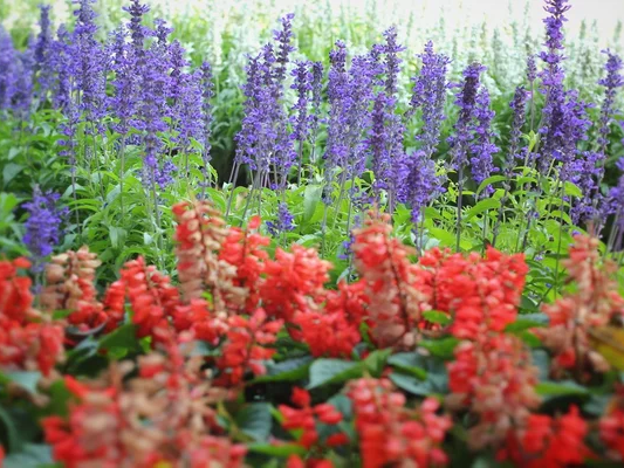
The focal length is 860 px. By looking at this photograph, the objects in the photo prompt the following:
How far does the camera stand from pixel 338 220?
15.0 ft

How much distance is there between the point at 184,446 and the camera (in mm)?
1685

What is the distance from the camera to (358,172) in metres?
4.28

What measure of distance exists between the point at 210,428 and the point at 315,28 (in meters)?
9.22

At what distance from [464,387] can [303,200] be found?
2.88 m

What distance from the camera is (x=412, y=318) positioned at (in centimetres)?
248

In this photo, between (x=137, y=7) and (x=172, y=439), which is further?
(x=137, y=7)

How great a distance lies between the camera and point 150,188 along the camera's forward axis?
3.91m

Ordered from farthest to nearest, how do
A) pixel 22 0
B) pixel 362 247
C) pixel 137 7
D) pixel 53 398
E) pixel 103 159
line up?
pixel 22 0, pixel 103 159, pixel 137 7, pixel 362 247, pixel 53 398

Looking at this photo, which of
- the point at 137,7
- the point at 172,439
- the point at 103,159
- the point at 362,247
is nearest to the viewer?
the point at 172,439

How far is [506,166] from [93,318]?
2.10m

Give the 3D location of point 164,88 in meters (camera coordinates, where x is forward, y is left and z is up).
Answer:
(4.31, 0.74, 0.73)

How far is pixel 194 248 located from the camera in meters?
2.54

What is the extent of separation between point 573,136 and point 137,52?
78.4 inches

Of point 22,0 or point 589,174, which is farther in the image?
point 22,0

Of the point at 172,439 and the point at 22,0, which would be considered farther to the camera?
the point at 22,0

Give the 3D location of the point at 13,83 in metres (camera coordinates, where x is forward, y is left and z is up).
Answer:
(3.47, 1.21, 0.61)

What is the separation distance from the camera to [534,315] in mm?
2578

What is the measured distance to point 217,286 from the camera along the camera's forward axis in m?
2.55

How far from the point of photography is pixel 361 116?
4073 millimetres

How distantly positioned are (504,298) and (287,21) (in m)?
1.93

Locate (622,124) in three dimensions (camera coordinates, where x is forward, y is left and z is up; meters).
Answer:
(3.04, -1.10, 0.39)

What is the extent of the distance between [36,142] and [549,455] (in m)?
3.14
